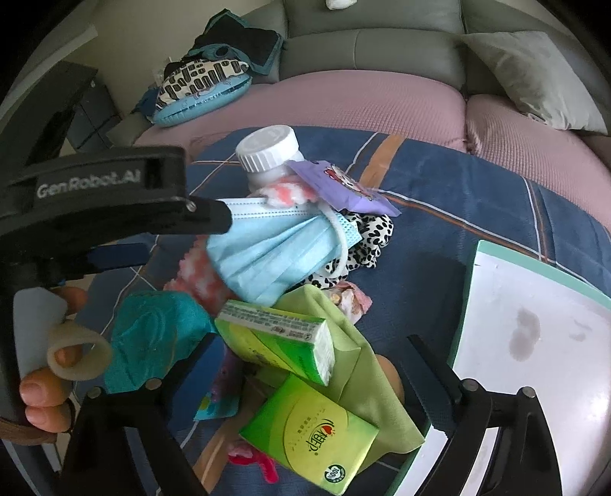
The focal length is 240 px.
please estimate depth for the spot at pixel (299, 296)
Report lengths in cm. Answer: Looks like 13.3 centimeters.
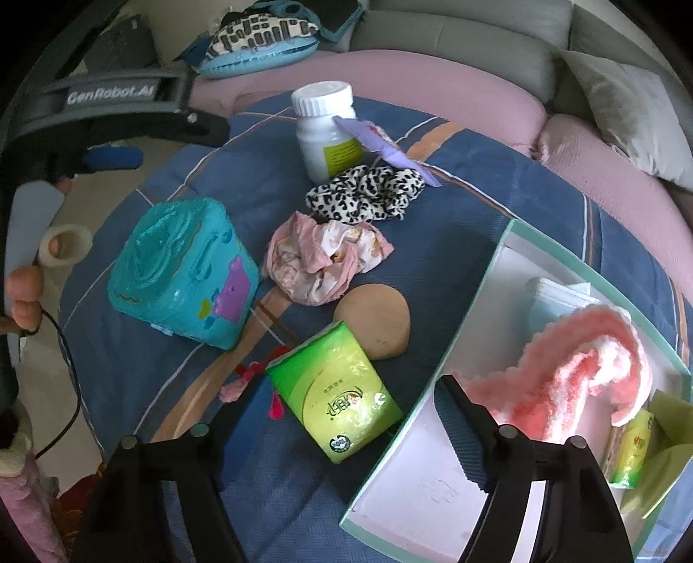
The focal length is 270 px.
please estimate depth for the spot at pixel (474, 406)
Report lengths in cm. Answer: Looks like 8.3 centimeters.
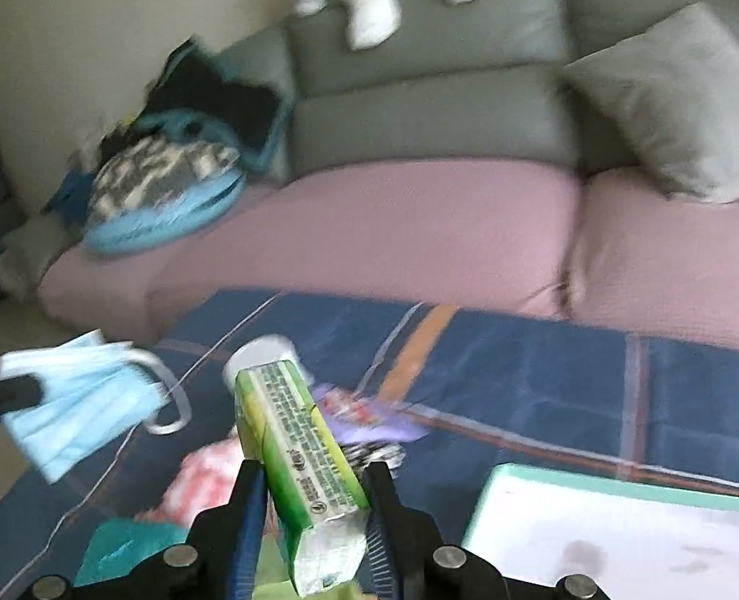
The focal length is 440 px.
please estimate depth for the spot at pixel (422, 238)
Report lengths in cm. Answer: Looks like 62.8 centimeters.
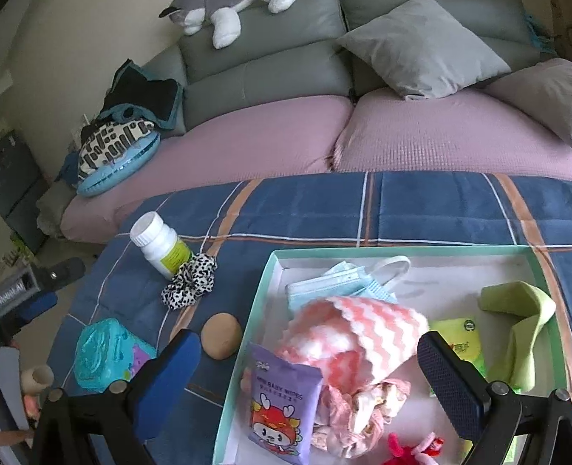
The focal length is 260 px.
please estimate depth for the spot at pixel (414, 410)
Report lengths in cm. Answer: Looks like 15.4 centimeters.
